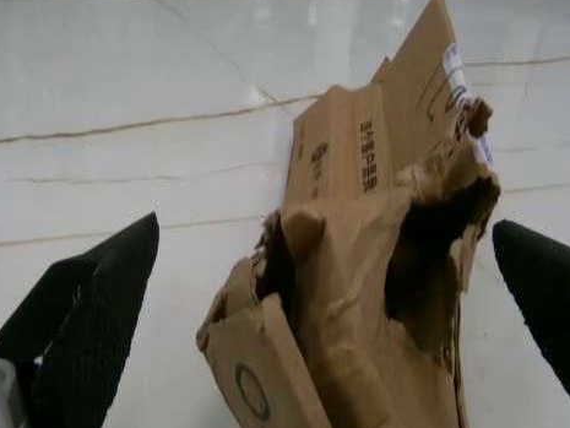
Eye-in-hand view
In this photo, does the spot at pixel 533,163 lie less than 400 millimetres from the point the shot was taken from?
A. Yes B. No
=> A. Yes
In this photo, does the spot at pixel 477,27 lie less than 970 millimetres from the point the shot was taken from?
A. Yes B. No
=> A. Yes
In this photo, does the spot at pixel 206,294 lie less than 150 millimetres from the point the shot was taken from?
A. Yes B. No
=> B. No
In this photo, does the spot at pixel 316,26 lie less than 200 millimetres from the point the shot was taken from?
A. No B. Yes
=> A. No
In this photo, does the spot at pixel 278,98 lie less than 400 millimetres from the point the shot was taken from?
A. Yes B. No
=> A. Yes
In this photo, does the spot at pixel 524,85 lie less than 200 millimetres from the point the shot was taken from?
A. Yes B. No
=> B. No
